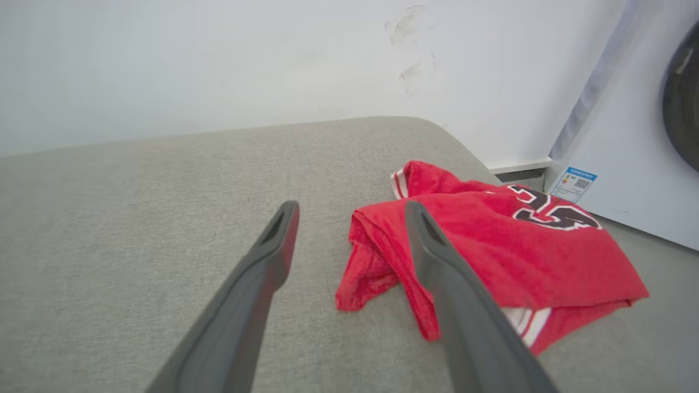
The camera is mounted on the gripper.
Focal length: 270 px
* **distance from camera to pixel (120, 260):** 9 inches
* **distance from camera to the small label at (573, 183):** 31 inches
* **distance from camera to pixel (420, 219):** 4 inches
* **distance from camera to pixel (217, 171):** 12 inches
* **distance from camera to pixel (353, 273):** 7 inches
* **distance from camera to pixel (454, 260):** 3 inches
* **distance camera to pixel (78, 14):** 16 inches
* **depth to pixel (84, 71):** 18 inches
